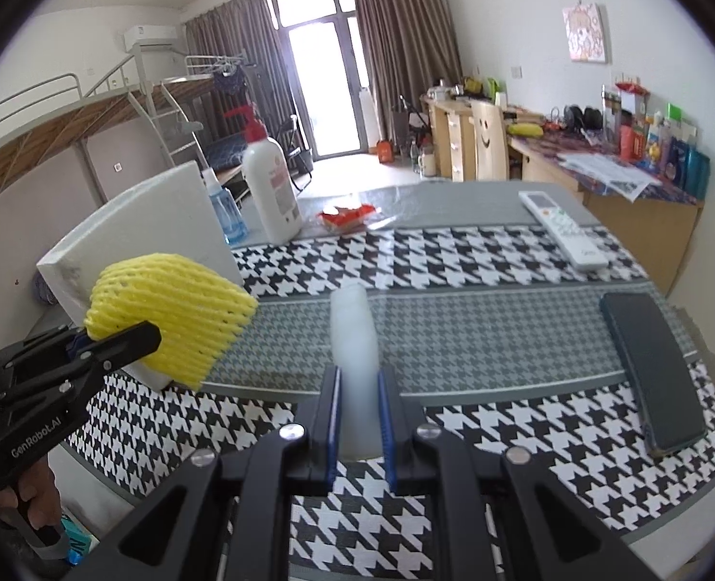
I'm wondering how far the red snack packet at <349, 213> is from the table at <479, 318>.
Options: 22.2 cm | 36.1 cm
22.2 cm
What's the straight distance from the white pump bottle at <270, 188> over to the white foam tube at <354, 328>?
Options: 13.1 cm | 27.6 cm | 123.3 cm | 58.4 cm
27.6 cm
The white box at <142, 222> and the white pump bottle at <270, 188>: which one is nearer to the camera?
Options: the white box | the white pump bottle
the white box
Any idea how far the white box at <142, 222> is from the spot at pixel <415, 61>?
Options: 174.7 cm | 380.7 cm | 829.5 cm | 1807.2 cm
380.7 cm
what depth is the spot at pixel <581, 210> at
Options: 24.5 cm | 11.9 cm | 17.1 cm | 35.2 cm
35.2 cm
